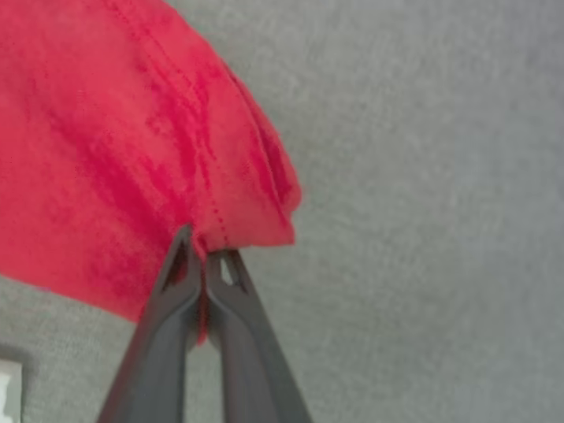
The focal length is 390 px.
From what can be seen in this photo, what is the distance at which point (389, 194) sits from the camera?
177mm

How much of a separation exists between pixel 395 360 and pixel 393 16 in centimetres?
14.9

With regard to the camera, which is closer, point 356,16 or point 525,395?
point 356,16

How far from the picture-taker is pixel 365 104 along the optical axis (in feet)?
0.565

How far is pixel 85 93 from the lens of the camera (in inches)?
5.28

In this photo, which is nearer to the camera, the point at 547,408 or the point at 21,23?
the point at 21,23

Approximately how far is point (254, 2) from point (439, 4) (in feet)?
0.272

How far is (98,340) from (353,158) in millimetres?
130

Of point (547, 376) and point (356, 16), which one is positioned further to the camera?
point (547, 376)

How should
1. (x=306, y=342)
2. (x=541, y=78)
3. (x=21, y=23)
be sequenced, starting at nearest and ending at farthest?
(x=21, y=23)
(x=306, y=342)
(x=541, y=78)

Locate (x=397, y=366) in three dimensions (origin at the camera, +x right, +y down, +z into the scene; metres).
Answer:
(0.050, 0.069, 0.183)

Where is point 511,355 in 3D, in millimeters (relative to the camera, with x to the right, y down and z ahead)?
(106, 68, 201)

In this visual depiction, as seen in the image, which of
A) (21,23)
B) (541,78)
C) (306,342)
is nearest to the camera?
(21,23)

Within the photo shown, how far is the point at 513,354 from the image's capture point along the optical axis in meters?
0.201

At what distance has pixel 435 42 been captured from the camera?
0.597 ft

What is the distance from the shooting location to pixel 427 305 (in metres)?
0.185

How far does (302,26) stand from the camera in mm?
163

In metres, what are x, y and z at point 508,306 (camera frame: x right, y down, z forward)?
(0.103, 0.044, 0.198)

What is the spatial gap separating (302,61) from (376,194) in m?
0.064

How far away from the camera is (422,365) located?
18.6 centimetres

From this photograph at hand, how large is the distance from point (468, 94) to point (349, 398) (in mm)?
144

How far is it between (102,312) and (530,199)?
0.197 meters

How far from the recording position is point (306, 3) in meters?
0.164
